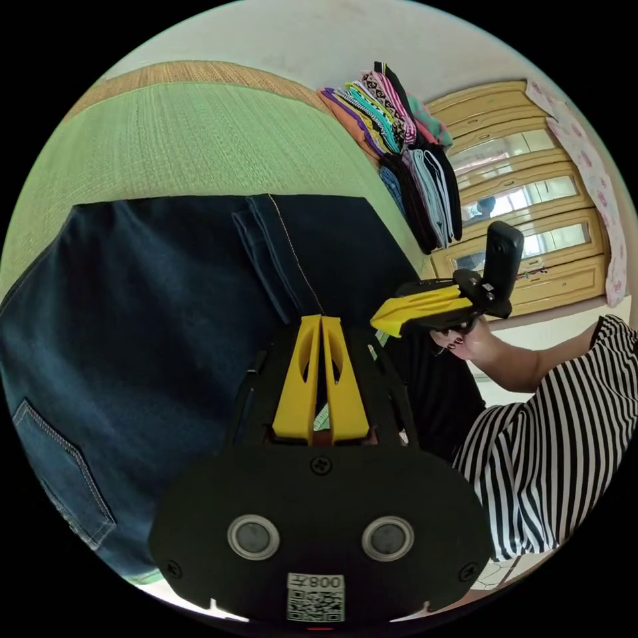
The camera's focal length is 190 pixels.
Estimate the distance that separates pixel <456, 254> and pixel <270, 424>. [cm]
It's about 211.4 centimetres.
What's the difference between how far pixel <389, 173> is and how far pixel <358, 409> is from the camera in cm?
Estimated 57.1 centimetres.
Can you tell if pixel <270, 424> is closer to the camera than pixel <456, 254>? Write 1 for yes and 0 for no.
1
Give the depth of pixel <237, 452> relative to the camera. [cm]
The camera is 4.9 centimetres from pixel <237, 452>.
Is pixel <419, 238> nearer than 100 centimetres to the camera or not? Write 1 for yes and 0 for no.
1
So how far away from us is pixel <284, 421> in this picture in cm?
The camera is 6.5 centimetres from pixel <284, 421>.
